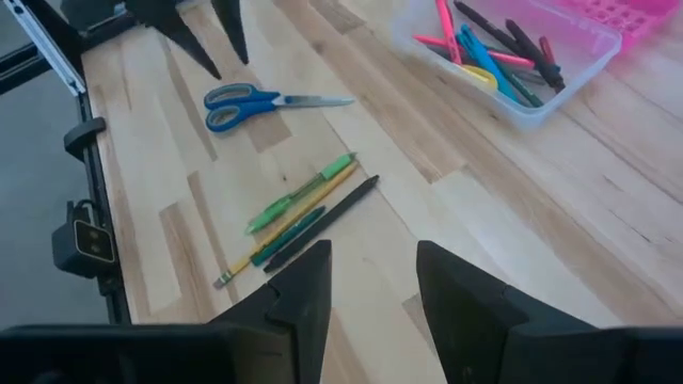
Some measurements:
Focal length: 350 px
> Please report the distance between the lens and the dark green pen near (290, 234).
Roughly 344 millimetres
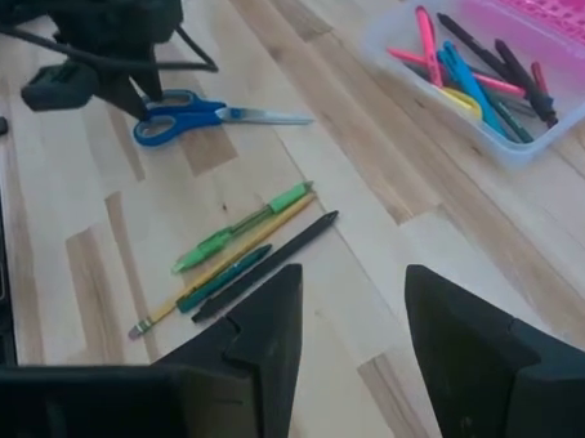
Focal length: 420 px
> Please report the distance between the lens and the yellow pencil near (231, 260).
Roughly 352 millimetres
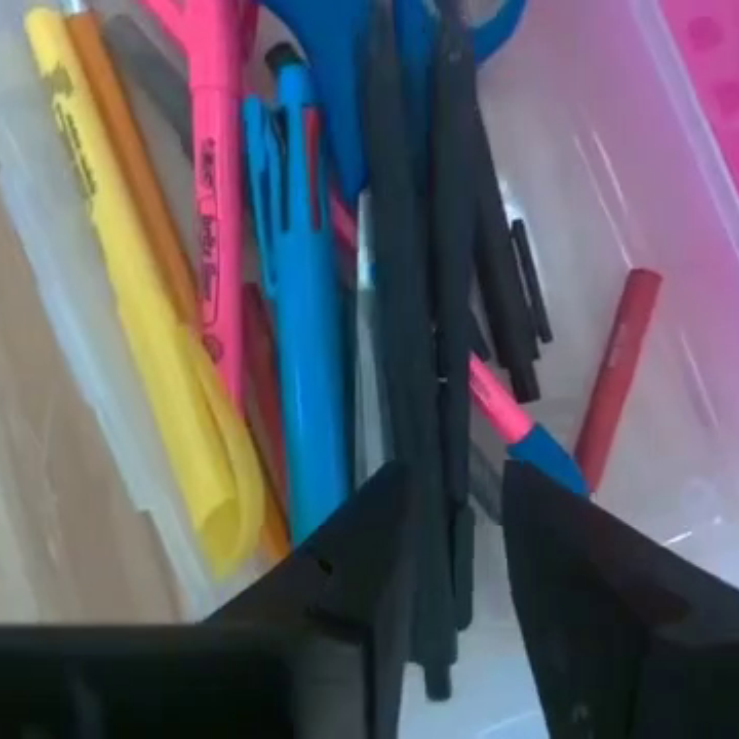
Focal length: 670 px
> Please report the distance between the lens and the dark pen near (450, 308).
Roughly 141 millimetres
